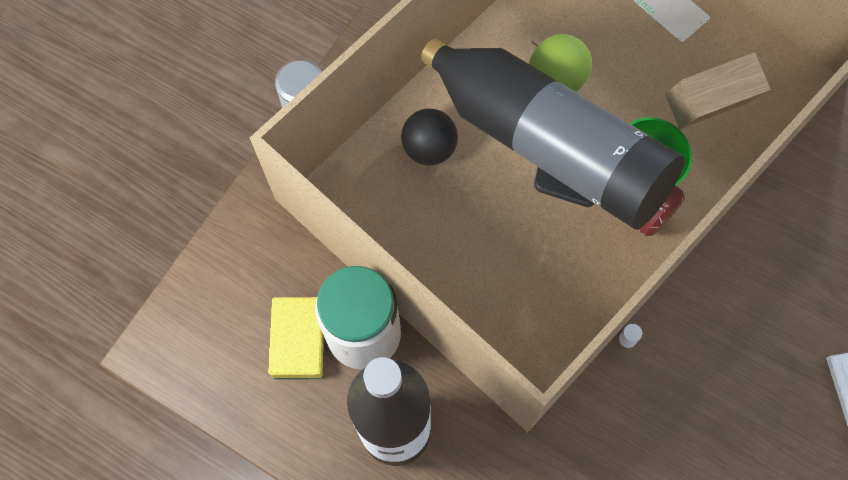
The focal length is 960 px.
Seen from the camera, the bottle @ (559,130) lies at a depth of 38.6 in.
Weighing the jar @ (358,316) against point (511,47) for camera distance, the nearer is the jar @ (358,316).
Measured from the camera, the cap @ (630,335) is 41.6 in away.
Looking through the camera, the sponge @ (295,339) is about 41.7 in away.
